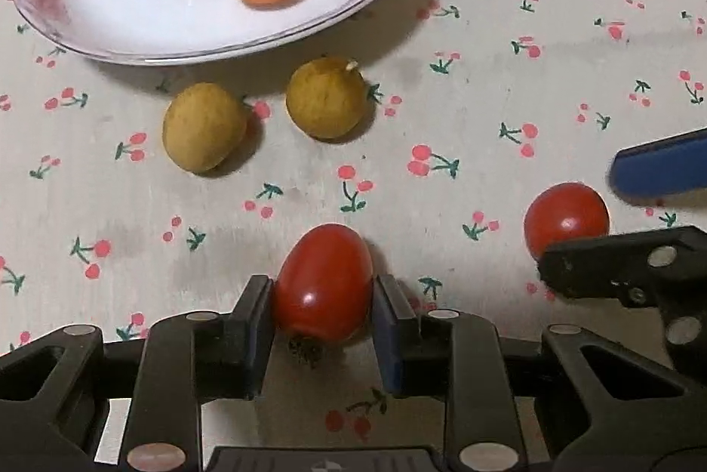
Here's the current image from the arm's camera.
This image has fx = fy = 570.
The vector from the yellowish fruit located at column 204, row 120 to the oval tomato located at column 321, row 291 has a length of 0.071m.
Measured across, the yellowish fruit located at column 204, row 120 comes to 0.029m.
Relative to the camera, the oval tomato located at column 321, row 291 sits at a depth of 0.144m.
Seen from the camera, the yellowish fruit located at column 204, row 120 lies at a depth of 0.180m.
